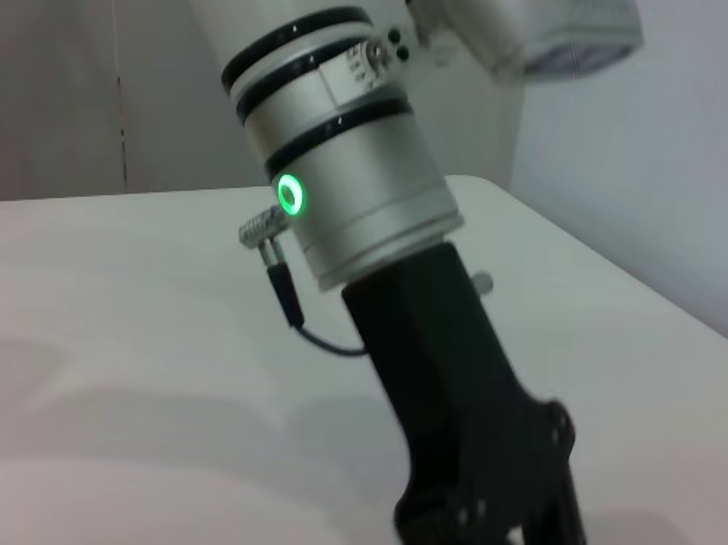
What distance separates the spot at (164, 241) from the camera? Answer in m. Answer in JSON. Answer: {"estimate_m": 0.703}
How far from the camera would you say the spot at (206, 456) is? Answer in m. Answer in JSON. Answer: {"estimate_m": 0.462}
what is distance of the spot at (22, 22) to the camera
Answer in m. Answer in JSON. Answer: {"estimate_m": 1.624}
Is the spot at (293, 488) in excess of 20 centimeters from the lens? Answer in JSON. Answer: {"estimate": true}
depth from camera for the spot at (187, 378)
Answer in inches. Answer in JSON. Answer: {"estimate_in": 20.8}
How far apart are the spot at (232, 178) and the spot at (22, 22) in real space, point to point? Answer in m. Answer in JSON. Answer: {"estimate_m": 0.492}
